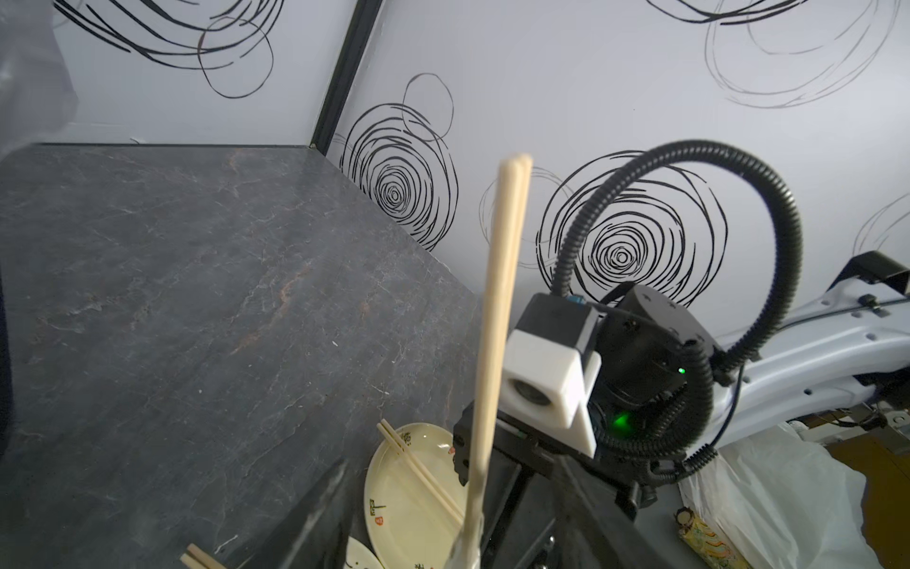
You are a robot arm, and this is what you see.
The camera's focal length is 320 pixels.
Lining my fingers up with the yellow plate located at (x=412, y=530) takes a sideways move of 39 millimeters to the left.
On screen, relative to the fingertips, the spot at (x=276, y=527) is lower.
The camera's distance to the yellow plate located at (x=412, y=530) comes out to 311 millimeters.
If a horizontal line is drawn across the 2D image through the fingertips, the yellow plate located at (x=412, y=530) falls below it.
